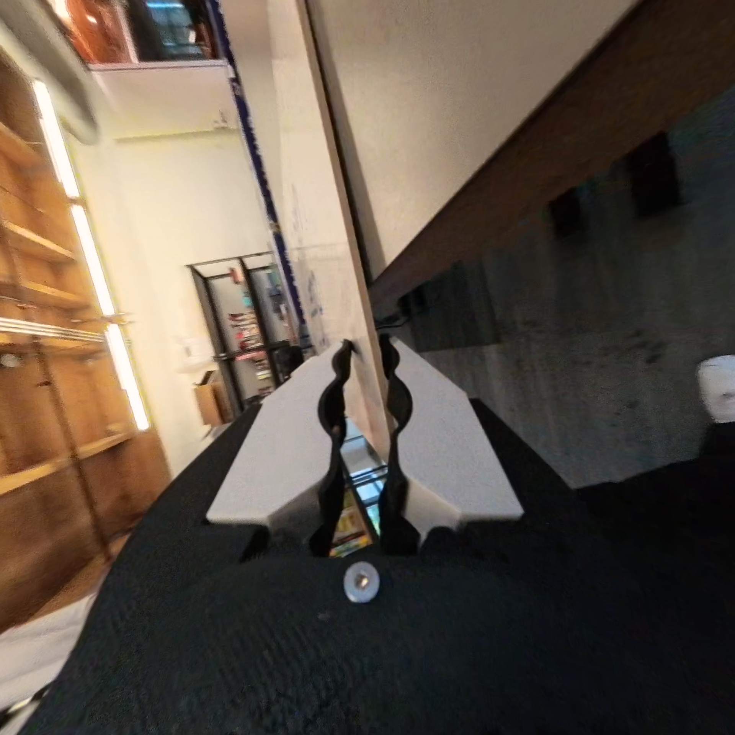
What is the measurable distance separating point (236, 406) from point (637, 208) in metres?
4.346

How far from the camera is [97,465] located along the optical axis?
12.542 ft

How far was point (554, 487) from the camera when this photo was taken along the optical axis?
69 mm

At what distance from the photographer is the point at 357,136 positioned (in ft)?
0.314

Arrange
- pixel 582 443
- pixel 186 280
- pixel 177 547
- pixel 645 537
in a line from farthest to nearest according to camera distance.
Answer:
pixel 186 280
pixel 582 443
pixel 645 537
pixel 177 547

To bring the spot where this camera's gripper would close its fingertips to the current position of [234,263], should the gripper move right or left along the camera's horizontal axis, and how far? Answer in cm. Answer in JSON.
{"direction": "left", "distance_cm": 193.7}

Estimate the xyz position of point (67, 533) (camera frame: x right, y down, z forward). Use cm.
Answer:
(-306.0, 169.9, 315.0)

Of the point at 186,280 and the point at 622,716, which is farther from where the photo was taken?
the point at 186,280

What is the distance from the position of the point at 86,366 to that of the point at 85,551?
2267mm

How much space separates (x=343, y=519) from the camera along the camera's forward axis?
2693 millimetres

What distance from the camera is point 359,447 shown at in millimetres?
4784

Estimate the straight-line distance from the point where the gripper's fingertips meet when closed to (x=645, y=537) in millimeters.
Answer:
224

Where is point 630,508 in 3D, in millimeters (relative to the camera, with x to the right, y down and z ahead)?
(199, 107, 234)

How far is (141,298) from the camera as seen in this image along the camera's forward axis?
168.43 inches

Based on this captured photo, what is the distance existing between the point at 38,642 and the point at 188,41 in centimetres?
660.6

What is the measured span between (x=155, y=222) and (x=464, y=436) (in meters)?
5.544

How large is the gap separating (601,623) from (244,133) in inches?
30.62

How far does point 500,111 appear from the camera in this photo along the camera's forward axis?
0.043 m

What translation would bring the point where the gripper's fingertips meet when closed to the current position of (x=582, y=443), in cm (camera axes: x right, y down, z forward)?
(68.0, 25.2, 82.2)

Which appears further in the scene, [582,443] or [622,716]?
[582,443]

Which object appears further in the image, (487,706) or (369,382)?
(369,382)

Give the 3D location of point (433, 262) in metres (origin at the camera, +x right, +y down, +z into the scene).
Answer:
(0.023, -0.037, 0.109)

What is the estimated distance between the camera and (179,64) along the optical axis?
421.5 cm

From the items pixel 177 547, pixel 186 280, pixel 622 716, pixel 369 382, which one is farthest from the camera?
pixel 186 280

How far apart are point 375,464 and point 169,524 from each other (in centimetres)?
442.5

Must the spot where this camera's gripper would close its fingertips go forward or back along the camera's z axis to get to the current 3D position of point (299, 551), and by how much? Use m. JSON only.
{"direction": "back", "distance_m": 0.096}

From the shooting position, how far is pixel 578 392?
94.0 cm
